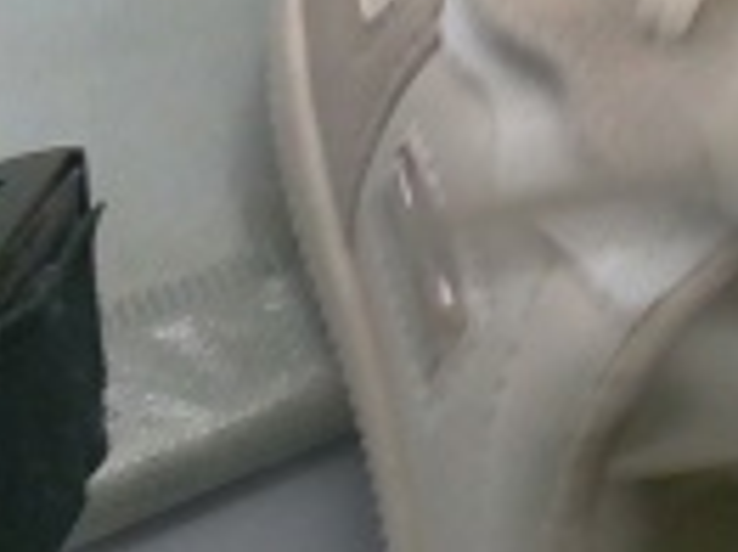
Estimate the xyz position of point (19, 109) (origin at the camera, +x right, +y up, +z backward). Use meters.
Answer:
(-0.049, 0.023, -0.173)

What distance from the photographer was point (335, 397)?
0.520 ft

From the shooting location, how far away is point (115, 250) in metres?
0.166

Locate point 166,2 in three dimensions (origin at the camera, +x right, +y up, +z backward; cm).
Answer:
(-3.0, 4.1, -18.3)

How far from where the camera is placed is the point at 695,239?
9.1 cm

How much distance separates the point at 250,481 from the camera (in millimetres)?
158

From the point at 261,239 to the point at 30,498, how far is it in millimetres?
84

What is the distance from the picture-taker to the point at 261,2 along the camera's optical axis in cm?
18.4

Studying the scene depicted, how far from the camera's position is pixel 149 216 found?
16.8 cm

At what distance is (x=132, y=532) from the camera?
15.3 centimetres

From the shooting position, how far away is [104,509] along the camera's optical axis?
14.9cm

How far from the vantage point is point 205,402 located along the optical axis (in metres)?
0.156

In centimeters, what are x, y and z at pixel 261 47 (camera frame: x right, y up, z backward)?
(-1.6, 3.4, -18.1)
